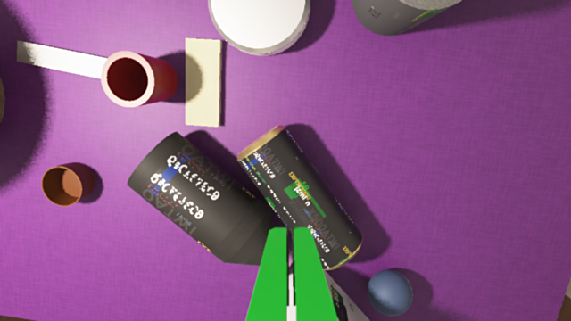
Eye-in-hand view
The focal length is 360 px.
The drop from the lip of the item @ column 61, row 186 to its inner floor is 2.3 centimeters.
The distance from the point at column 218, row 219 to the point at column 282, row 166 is 7.1 centimeters.
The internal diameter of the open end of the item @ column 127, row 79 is 3.5 centimeters.
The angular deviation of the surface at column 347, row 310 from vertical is 0°.
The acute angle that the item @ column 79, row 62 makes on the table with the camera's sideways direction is 11°.
